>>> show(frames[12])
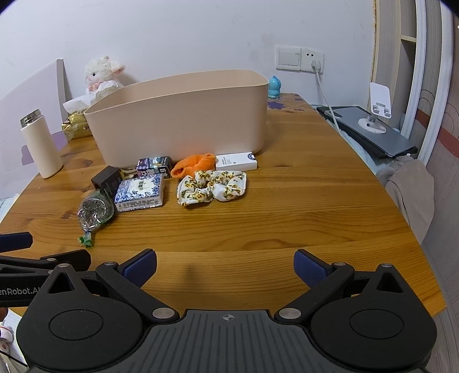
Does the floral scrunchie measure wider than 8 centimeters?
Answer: No.
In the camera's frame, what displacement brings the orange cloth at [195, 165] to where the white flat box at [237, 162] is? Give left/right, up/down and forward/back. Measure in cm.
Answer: 5.8 centimeters right, then 0.5 centimeters up, then 0.9 centimeters forward.
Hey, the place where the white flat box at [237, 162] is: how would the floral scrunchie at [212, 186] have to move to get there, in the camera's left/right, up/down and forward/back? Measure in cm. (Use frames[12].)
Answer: 3.1 centimeters right, then 3.8 centimeters up, then 4.7 centimeters forward.
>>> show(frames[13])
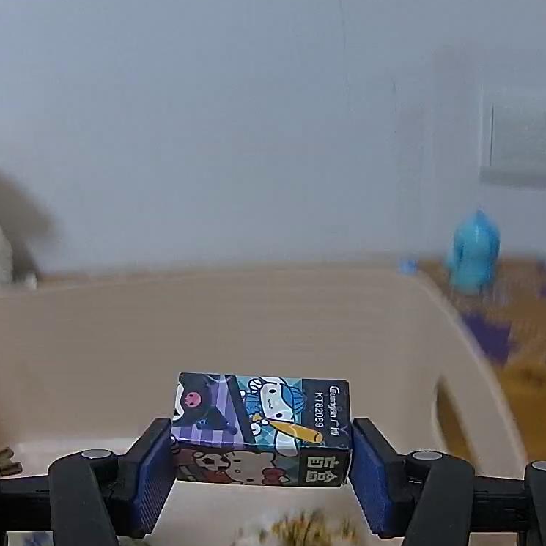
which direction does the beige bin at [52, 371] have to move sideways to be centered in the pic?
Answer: Right.
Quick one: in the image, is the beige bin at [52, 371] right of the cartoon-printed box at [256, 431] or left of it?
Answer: Left.
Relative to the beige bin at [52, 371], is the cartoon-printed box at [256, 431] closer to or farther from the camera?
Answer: Closer.
